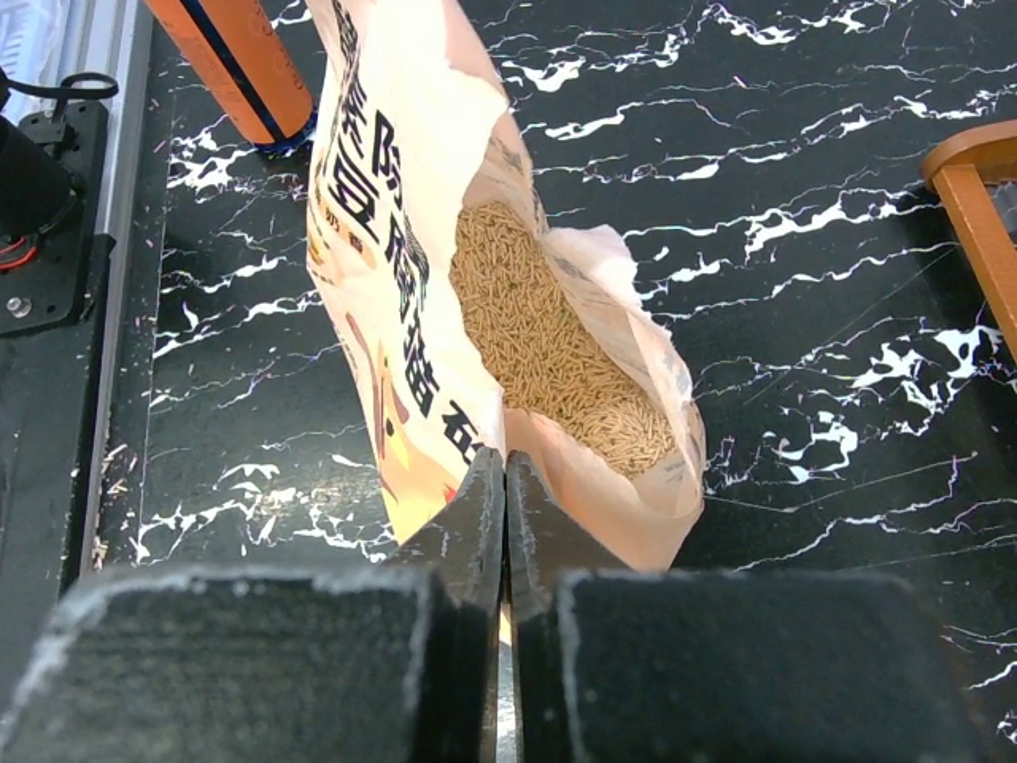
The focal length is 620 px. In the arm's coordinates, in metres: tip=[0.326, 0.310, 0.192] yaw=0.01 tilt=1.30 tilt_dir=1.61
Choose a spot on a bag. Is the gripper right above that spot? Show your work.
Bag: pixel (436, 406)
Spot straight below the gripper: (553, 574)
Gap right in the image ≈ -0.019 m
Gap up in the image ≈ 0.019 m
Image right, in the arm's axes = (cos(yaw), sin(yaw)) = (cos(0.01), sin(0.01)) = (1.000, 0.010)
Image up, in the arm's axes = (-sin(yaw), cos(yaw)) = (-0.010, 1.000)
Move = gap right * image right + gap up * image up = -0.019 * (1.000, 0.010) + 0.019 * (-0.010, 1.000) = (-0.019, 0.019) m
New position = tip + move = (0.326, 0.310) + (-0.019, 0.019) = (0.307, 0.329) m
Distance to move = sqrt((-0.019)^2 + 0.019^2) = 0.027 m
Lined up (within 0.02 m)? 0.027 >= 0.02, so no
